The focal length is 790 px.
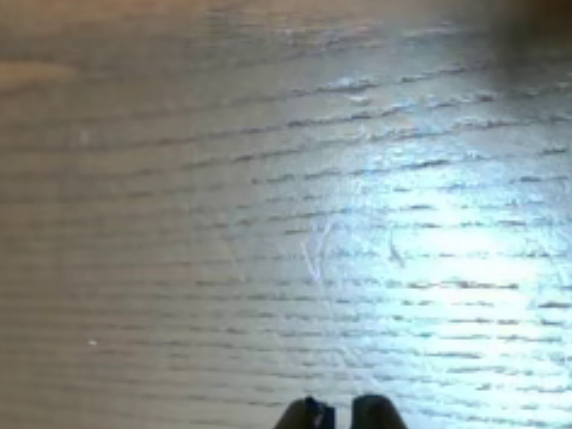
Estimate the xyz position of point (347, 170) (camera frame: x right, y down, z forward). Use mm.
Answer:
(11, -8, 138)

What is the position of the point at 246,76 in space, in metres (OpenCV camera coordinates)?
(-0.007, -0.024, 0.137)

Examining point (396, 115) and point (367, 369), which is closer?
point (396, 115)

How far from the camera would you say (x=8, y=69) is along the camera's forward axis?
0.157 meters

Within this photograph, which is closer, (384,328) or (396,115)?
(396,115)

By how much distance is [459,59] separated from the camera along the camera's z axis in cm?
12.1

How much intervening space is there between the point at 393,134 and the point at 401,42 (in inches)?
0.63

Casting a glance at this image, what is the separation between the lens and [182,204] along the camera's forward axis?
15.5 cm

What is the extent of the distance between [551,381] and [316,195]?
0.179ft

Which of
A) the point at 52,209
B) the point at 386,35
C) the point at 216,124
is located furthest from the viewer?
the point at 52,209

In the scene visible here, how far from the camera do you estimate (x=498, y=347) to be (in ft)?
0.469

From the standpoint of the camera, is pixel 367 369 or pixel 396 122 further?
pixel 367 369

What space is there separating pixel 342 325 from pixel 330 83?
0.049 m

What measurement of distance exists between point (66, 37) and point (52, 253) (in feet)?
0.167

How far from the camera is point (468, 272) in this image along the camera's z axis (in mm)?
138

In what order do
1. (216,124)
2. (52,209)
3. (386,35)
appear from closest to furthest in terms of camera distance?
(386,35), (216,124), (52,209)

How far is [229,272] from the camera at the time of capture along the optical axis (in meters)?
0.159

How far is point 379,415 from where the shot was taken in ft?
0.291

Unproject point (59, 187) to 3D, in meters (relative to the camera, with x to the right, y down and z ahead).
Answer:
(-0.046, -0.006, 0.166)

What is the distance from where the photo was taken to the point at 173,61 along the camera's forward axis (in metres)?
0.142

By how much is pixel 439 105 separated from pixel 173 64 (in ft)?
0.160

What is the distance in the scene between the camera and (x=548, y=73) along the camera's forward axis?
0.382 feet

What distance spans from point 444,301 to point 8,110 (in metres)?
0.095
